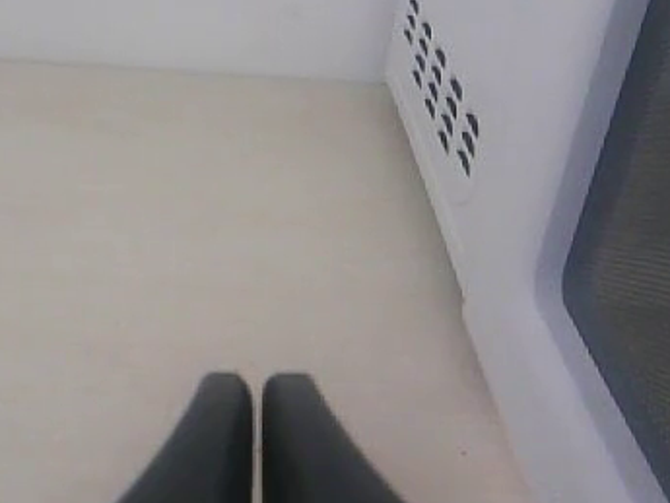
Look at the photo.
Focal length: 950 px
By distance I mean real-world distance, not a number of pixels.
Q: The point at x=342, y=142 to the point at x=107, y=101, how far?
A: 16.1cm
Q: Would the point at x=107, y=101 be more than 30cm from the camera in this shot? Return a boolean.
A: true
Q: I want to know how far the point at x=414, y=482 is from the camera.
A: 37.8cm
Q: Please compare the point at x=14, y=434 and the point at x=342, y=142 and say which is nearer to the camera.
A: the point at x=14, y=434
Q: How far is the point at x=552, y=381 from me, looking through this camera?
A: 34.9cm
Q: What's the camera's distance to the point at x=550, y=342?
A: 35.9cm
Q: How far off is the point at x=414, y=482 from the point at x=399, y=486?
A: 0.7cm
Q: I want to know how far the point at x=399, y=486 is from the camera.
A: 37.5cm
